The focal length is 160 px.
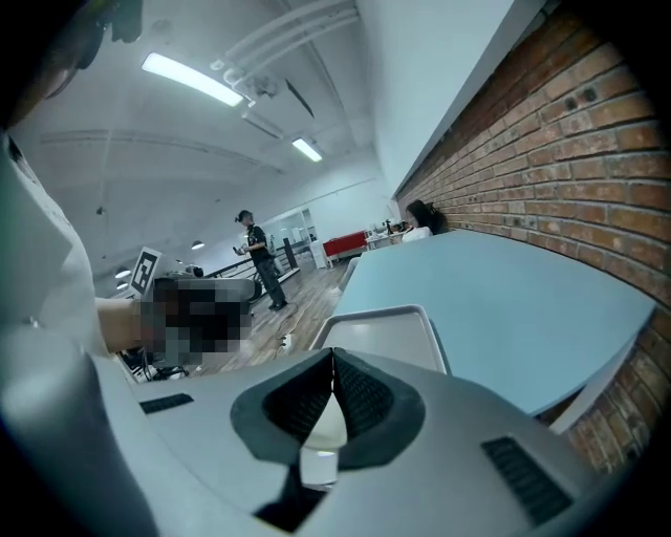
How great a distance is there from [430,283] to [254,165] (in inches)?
189.27

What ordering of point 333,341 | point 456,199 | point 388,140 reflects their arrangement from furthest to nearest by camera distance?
point 388,140, point 456,199, point 333,341

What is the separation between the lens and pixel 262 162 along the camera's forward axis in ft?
11.46

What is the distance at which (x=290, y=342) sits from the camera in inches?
64.59

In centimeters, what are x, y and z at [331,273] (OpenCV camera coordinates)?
(-7.4, 6.6, 386.6)

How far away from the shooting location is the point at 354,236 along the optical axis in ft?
13.24

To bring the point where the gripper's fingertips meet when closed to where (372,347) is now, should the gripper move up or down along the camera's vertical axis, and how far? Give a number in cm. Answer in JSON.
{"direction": "down", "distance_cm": 9.3}

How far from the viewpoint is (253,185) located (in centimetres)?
476.5

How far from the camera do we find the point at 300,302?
2703 mm

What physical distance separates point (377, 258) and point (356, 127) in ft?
11.78

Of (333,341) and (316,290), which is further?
(316,290)

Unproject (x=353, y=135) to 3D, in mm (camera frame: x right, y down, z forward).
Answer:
(456, -3236, 3124)

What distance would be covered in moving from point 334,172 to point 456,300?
188.80 inches

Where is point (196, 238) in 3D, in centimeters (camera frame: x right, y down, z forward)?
(-428.2, -99.2, 395.7)

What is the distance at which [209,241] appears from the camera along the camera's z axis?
4233 mm

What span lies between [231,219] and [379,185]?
4.95 meters

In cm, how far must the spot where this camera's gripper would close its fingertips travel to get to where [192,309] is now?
15.3

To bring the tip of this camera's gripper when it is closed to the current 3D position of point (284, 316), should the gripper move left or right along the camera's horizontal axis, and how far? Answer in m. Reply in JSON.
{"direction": "left", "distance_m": 0.774}

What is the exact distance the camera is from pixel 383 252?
1.07 metres

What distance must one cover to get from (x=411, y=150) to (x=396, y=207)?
300.7 cm

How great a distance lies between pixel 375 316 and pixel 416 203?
1.43 meters

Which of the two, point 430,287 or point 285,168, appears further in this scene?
point 285,168

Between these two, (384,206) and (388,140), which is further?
(384,206)

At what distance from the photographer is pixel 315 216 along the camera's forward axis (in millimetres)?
4692

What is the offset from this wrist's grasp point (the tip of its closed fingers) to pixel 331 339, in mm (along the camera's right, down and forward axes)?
(0, 100, 231)

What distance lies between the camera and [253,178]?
13.856 feet

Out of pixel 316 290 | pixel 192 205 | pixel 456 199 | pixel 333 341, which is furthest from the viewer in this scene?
pixel 192 205
